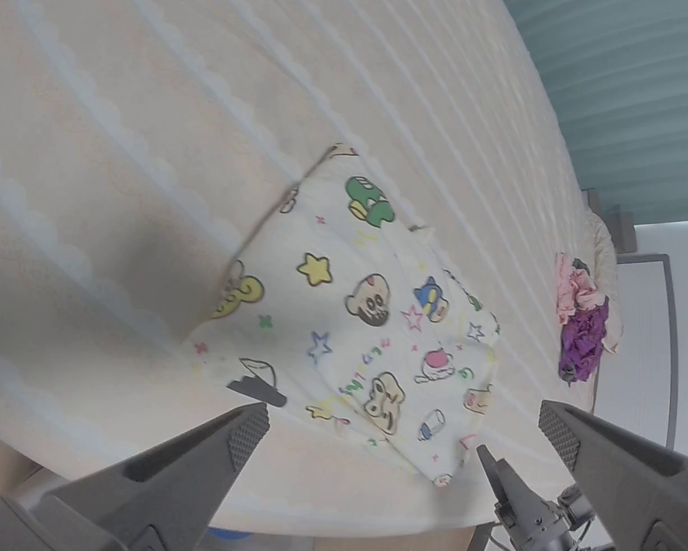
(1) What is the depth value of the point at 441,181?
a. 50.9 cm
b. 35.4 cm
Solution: b.
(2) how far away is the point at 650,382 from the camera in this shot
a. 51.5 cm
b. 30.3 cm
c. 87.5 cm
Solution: c.
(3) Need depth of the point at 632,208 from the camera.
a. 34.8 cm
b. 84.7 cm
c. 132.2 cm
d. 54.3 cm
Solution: c.
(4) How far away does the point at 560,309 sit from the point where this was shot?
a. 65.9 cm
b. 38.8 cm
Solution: a.
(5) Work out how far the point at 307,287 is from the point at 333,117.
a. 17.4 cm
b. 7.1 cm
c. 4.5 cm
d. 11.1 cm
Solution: a.
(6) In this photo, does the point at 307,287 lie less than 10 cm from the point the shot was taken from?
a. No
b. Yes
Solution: a.
